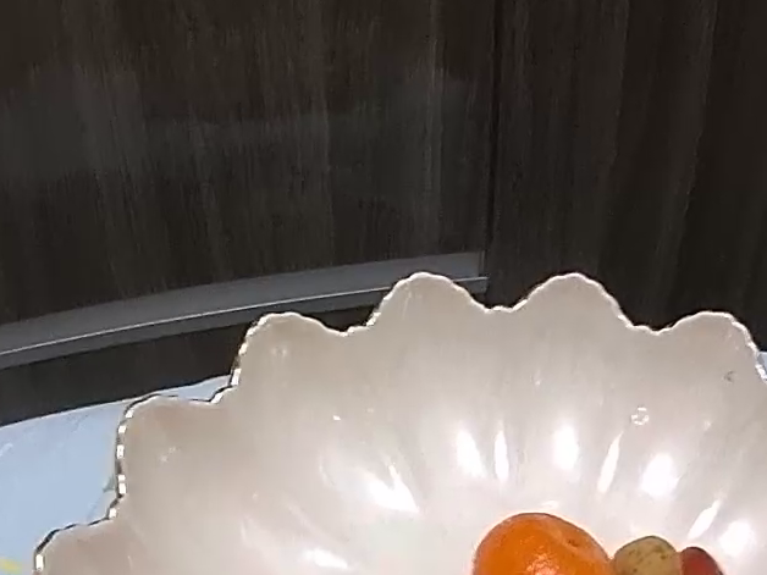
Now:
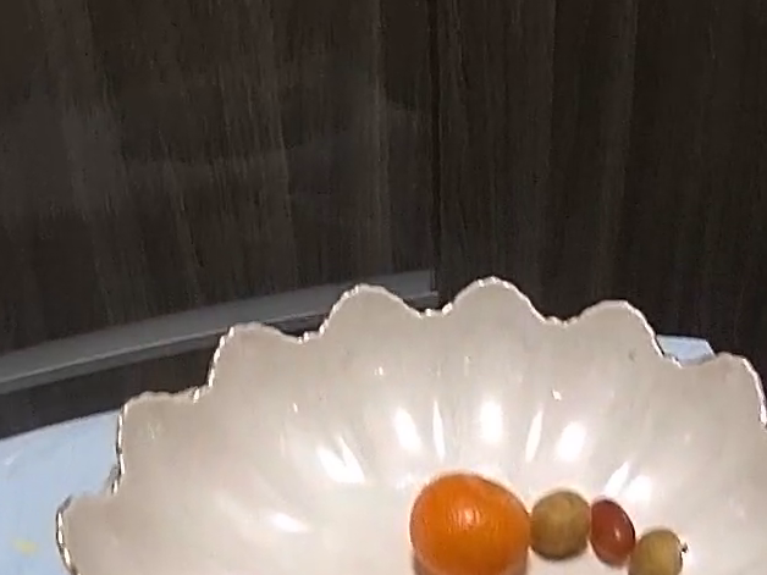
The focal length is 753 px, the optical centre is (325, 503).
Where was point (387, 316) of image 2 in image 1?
[449, 312]
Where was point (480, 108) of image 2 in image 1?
[544, 80]
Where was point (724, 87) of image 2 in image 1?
out of view
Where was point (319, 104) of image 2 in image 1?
[367, 65]
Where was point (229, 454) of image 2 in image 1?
[253, 473]
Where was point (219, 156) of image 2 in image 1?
[252, 118]
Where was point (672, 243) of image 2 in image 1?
[736, 242]
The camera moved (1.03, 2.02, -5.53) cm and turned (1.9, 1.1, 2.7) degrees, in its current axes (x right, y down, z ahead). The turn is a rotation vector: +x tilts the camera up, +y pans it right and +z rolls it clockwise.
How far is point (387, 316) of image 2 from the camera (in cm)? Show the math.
Match in image 1: (449, 312)
Lens distortion: small
Without the rotation = (449, 312) rotated by (-1.9, -1.1, -2.7) degrees = (425, 334)
Shift in x = 425 − 387 = 38 px
Pixels from centre = 425 − 325 = 100 px
Depth = (focal length × move right − pixels from centre × move ahead) ÷ shift = (753 × 1.03 − 100 × (-5.53)) ÷ 38 = (775.59 − (-553)) ÷ 38 = 1328.59 ÷ 38 = 35.0 cm
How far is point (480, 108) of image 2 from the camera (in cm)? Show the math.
Match in image 1: (544, 80)
Lens distortion: too large to triangulate
Depth by eye ≈ 51.8 cm
